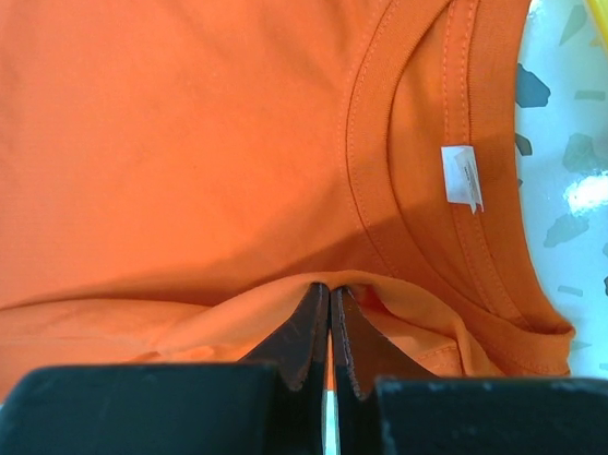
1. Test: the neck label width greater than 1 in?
nope
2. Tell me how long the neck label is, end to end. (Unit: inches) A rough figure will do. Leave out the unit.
1
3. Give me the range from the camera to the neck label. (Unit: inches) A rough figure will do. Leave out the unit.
8
